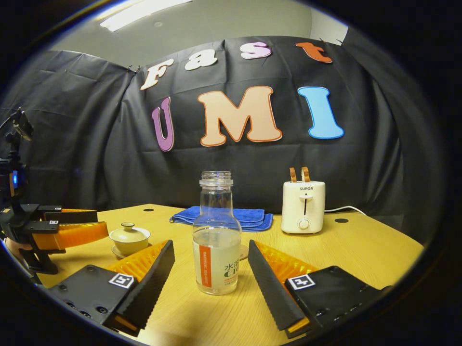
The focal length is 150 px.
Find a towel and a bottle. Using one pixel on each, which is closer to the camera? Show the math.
Towel: at (255, 220), depth ≈ 47.0 cm
Bottle: at (216, 227), depth ≈ 15.4 cm
Comparison: 15.4 < 47.0
Answer: bottle
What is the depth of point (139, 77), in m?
0.97
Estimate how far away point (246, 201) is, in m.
0.65
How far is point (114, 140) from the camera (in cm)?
102.0
